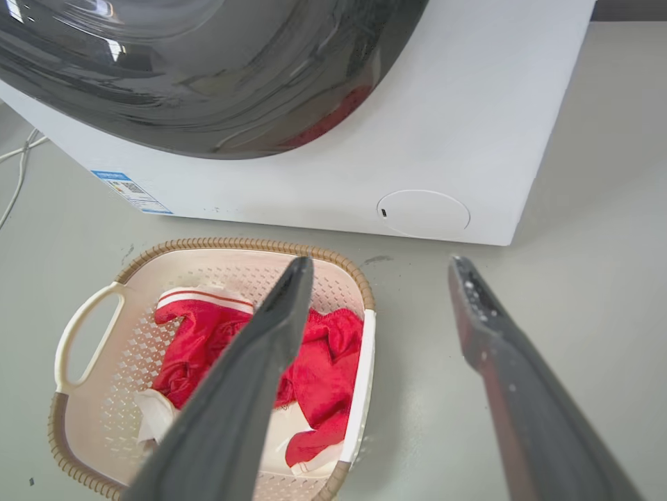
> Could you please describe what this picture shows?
Two dark gripper fingers are open above a grey floor, where a light-coloured basket with red and white fabric items sits in front of a white front-loading machine with a dark round door.
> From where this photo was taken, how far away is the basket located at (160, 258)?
Approximately 44.2 cm
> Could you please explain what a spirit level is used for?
A spirit level is used to check whether a surface is perfectly horizontal or vertical.
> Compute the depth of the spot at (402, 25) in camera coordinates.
Approximately 17.8 cm
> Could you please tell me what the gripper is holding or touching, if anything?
The gripper does not appear to be holding anything.
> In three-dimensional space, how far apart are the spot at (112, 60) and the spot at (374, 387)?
Approximately 44.0 cm
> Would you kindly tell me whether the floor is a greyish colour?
Yes, it is.
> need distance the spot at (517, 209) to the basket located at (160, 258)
Approximately 43.0 cm
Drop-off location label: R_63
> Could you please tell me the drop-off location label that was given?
R_63
